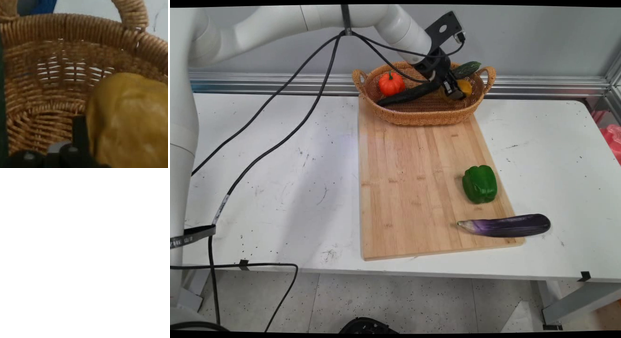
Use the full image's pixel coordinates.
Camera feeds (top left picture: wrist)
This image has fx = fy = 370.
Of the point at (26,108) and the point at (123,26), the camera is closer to the point at (123,26).
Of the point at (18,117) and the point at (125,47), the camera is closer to the point at (125,47).
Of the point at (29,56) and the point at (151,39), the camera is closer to the point at (151,39).
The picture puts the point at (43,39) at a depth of 0.276 m.
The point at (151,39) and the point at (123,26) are 0.020 m apart.
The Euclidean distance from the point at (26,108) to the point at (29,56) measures 0.044 m.
